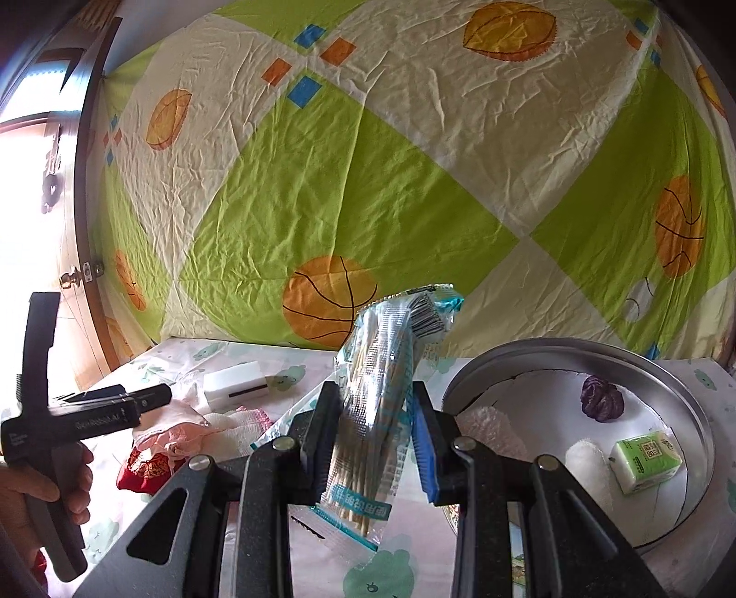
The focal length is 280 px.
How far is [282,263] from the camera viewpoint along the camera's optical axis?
0.363 m

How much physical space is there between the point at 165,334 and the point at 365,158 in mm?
591

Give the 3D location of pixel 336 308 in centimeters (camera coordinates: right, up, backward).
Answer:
(-4.7, 1.0, -38.1)

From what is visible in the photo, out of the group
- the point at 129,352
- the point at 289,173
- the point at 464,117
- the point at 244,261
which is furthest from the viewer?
the point at 129,352

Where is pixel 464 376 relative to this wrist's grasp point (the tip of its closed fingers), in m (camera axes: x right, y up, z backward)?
(0.082, -0.017, -0.111)

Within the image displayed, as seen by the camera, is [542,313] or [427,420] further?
[542,313]

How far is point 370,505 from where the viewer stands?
3.54 inches

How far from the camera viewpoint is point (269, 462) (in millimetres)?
67

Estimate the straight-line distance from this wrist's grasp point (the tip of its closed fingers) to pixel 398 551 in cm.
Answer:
12.8

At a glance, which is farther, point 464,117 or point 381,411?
point 464,117

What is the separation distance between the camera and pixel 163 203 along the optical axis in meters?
0.377

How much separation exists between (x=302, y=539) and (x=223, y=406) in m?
0.210

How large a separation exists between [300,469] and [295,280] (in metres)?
0.325

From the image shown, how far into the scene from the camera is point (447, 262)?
32.4cm

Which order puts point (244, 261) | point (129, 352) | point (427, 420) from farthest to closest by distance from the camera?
point (129, 352), point (244, 261), point (427, 420)

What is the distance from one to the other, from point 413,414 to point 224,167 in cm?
40.7

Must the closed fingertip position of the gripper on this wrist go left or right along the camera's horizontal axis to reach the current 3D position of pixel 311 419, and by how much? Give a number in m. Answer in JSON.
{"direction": "left", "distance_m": 0.022}

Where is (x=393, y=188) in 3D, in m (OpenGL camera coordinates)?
(0.025, 0.143, -0.294)

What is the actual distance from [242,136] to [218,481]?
407 mm

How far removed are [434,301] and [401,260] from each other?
0.214m

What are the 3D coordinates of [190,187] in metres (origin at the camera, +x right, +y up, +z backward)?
(-0.292, 0.207, -0.352)

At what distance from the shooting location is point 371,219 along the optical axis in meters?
0.313

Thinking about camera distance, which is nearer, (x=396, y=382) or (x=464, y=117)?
(x=396, y=382)

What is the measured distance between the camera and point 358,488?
0.093 metres

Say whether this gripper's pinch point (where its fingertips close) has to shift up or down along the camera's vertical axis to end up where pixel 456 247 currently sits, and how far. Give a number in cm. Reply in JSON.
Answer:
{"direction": "up", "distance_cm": 11.7}

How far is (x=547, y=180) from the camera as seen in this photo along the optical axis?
0.251 m

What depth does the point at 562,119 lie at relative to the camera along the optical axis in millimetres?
213
